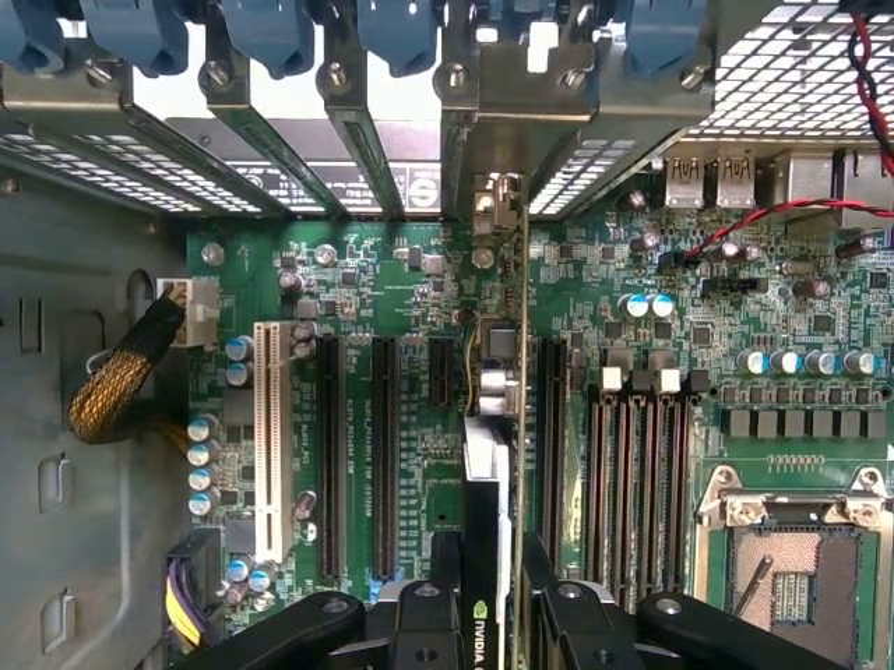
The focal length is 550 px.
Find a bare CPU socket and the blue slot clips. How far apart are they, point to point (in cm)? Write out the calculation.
Bare CPU socket: pixel (789, 567), depth ≈ 20.9 cm
Blue slot clips: pixel (405, 27), depth ≈ 8.2 cm
Gap across the image ≈ 19.3 cm
Depth gap = 20.9 - 8.2 = 12.7 cm
Total distance = √(gap across the image² + depth gap²) = √(19.3² + 12.7²) = 23.1 cm
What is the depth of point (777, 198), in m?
0.183
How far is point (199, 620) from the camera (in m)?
0.170
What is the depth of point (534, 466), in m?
0.207
